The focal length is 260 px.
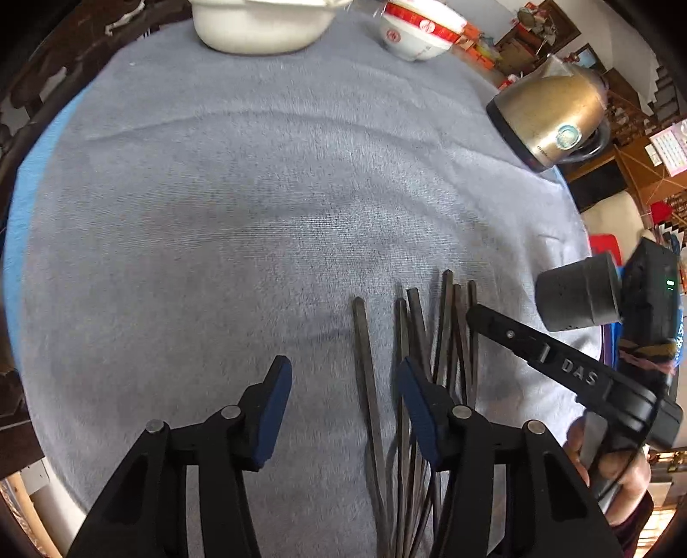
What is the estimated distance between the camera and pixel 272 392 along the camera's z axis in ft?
0.279

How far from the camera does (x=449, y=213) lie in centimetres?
20.5

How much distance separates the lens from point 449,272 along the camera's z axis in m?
0.187

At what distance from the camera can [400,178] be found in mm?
193

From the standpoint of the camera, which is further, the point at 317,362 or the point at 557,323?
the point at 557,323

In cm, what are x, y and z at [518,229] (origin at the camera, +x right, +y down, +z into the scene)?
(20.3, -7.5, 24.9)

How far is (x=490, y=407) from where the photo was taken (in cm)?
18.4

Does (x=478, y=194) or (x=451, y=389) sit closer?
(x=451, y=389)

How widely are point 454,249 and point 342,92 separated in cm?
18.1

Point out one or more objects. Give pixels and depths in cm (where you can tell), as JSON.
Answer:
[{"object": "brass-coloured electric kettle", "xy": [554, 120]}, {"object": "grey towel-like cloth", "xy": [257, 193], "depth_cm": 15.1}, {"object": "white ceramic pot", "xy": [257, 25]}]

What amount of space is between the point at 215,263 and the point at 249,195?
48 millimetres

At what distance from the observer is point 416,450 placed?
0.151 m

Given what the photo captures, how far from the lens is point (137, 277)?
0.380 feet

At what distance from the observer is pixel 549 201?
1.041 ft

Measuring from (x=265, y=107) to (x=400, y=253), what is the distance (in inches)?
6.25

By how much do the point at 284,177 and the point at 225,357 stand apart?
11.8 cm

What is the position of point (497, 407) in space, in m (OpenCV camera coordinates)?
(0.135, 0.099, 0.187)

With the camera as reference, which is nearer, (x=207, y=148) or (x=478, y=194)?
(x=207, y=148)
